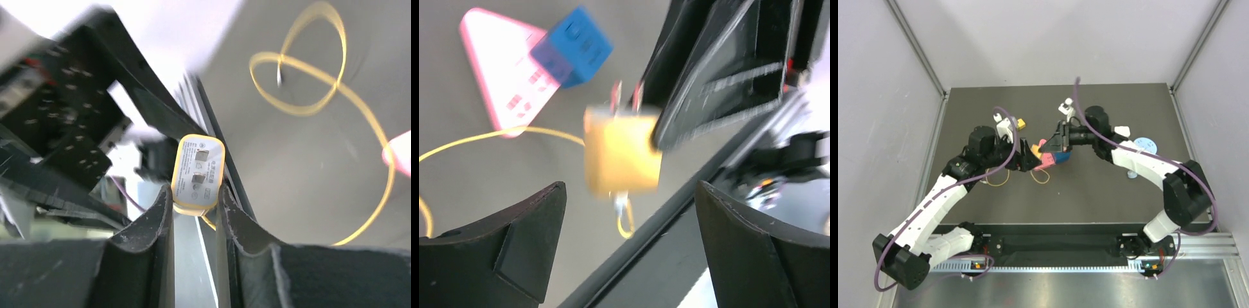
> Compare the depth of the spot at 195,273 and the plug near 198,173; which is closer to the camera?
the plug near 198,173
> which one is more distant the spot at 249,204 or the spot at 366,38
the spot at 249,204
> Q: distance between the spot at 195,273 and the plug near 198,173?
approx. 18.2 inches
